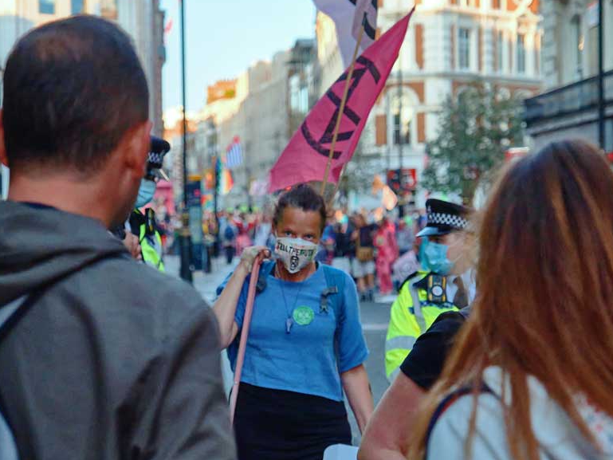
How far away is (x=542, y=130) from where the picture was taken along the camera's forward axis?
3254cm

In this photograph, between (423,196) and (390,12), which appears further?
(390,12)

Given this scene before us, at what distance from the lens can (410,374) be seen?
2319 mm

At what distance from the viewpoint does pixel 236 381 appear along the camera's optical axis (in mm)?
4350

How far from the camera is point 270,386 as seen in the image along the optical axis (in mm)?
4396

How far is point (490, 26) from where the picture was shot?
222 feet

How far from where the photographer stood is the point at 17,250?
4.88 ft

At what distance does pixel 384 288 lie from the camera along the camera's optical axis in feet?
81.7

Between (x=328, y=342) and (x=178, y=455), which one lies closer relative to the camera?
(x=178, y=455)

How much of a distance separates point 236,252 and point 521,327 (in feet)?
139

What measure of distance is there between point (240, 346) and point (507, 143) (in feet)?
142

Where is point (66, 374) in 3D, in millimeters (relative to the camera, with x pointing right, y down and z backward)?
(-348, 209, -1470)

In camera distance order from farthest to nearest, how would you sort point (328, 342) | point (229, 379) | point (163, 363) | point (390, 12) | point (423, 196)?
point (390, 12) → point (423, 196) → point (229, 379) → point (328, 342) → point (163, 363)

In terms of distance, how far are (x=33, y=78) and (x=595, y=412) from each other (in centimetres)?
108

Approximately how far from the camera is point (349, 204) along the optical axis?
62.6 meters

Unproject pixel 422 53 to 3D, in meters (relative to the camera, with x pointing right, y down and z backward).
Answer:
(7.46, -11.42, -64.95)

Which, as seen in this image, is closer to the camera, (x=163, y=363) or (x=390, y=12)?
(x=163, y=363)

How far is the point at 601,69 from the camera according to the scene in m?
17.7

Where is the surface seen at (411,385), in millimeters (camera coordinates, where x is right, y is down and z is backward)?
(241, 356, -2311)

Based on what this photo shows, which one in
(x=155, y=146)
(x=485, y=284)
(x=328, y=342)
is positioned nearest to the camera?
(x=485, y=284)

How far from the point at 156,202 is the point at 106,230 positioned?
5414 cm

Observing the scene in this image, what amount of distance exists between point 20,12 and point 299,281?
58640mm

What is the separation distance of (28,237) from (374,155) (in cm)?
6079
